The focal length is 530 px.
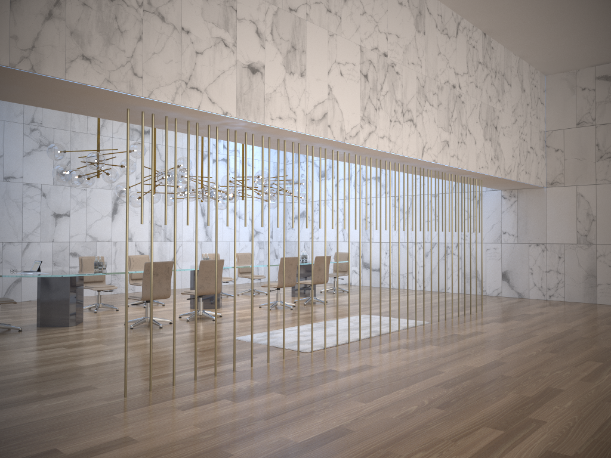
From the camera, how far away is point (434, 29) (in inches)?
315

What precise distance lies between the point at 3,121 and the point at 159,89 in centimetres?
821

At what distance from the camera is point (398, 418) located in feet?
13.0

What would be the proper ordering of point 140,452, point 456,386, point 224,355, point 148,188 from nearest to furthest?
point 140,452 → point 456,386 → point 224,355 → point 148,188

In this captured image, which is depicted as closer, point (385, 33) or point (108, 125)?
point (385, 33)

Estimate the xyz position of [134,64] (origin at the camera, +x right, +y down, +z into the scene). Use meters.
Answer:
(-1.38, -1.33, 4.26)

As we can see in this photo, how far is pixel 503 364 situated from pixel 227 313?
5.18 metres

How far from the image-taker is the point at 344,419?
155 inches

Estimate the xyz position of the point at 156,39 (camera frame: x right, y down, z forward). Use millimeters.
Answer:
(-1243, -1586, 4417)

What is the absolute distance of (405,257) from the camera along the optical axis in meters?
14.1

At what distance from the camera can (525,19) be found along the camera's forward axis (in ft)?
28.8

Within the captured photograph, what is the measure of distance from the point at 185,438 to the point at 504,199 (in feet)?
34.7

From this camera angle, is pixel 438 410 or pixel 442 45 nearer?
pixel 438 410

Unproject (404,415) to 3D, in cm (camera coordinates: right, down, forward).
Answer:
(76, 142, 404)

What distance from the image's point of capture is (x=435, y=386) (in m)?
4.84

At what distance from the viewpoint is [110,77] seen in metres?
4.11

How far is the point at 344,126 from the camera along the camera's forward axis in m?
6.32

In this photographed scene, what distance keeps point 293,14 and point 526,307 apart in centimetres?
762

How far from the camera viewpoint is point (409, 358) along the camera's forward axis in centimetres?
598

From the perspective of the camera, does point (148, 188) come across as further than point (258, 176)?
Yes

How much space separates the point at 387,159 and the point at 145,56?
420 cm

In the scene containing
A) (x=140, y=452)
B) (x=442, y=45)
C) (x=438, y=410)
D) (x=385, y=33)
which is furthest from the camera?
(x=442, y=45)

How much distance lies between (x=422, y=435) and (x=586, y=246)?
9.20 metres
